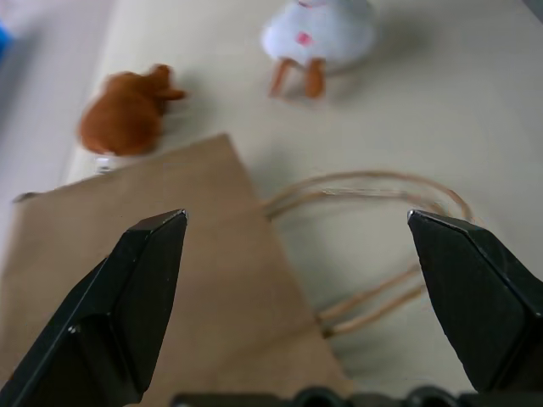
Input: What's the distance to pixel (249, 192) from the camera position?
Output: Its depth is about 193 millimetres.
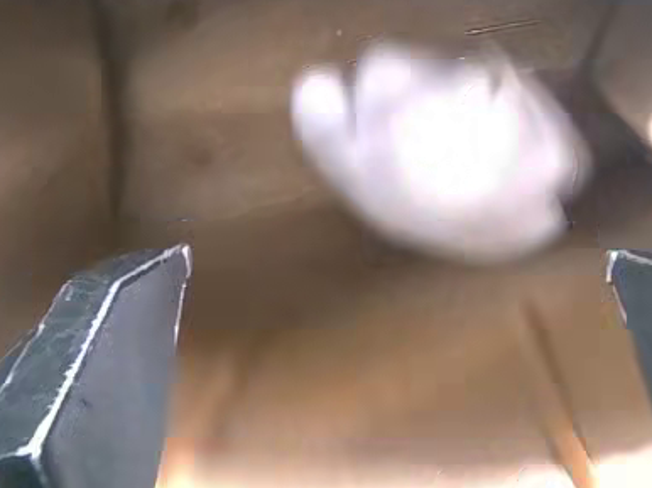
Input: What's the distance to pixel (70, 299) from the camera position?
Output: Its depth is about 77 millimetres.
